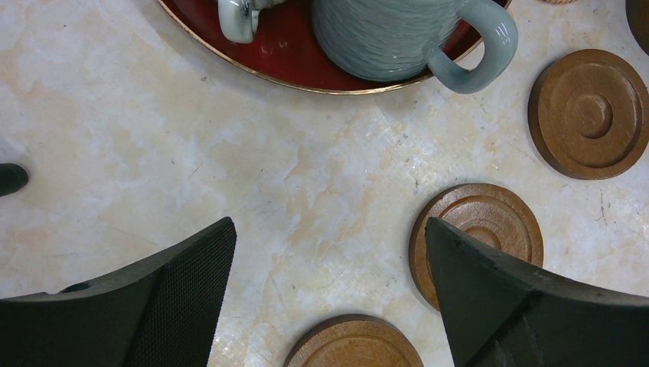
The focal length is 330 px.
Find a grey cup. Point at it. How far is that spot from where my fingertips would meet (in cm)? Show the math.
Where the fingertips would meet: at (329, 226), depth ~ 14.9 cm
Grey cup: at (382, 37), depth ~ 18.8 cm
Forward = object depth - fingertip depth = 18.8 - 14.9 = 3.9 cm
Right of the fingertips ~ 3.0 cm
Down from the fingertips ~ -10.3 cm
Total distance = sqrt(forward**2 + right**2 + down**2) = sqrt(3.9**2 + 3.0**2 + (-10.3)**2) = 11.4 cm
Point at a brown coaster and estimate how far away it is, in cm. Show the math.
Pixel: (588, 97)
Opposite edges: (588, 50), (588, 179)
Size in the image = 179 - 50 = 129 px
Actual size ~ 10.9 cm
Distance from the camera = focal length * actual size / size in the image = 330 * 10.9 / 129 = 27.9 cm
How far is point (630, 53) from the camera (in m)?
0.293
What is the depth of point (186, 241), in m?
0.111
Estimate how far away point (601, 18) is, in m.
0.289
